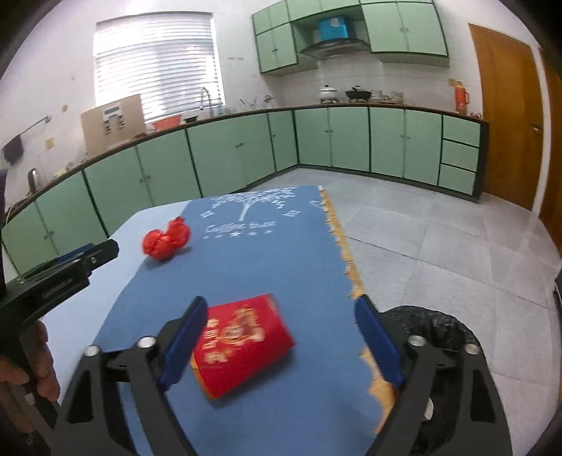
- What's the length of the vector from the runner @ (273, 266) to the surface at (203, 201)? Give it in centimetres. Just the number.
= 33.1
- Is there a black bag in this image?
= Yes.
- Less than 90 centimeters from the camera: is that where the surface at (436, 125) is?
= No.
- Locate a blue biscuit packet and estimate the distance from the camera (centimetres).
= No blue biscuit packet in this image.
